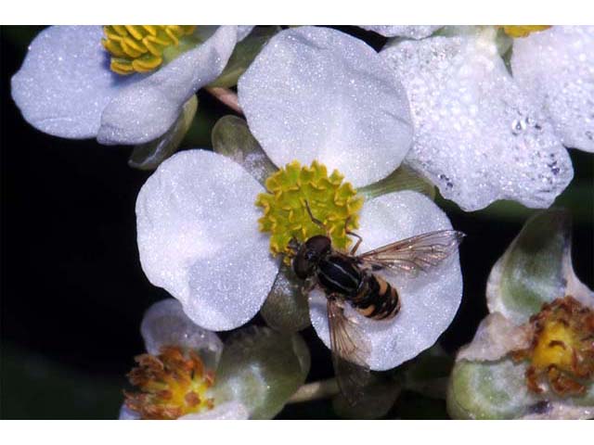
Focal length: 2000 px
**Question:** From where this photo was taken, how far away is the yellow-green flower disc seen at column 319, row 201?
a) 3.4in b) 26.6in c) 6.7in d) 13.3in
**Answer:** c

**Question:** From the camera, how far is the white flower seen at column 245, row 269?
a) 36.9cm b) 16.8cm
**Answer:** b

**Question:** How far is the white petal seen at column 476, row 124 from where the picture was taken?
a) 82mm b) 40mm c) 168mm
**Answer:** c

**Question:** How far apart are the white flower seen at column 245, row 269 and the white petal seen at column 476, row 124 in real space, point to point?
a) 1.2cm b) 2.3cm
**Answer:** b

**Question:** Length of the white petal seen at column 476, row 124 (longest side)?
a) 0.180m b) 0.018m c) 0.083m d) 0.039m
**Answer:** b

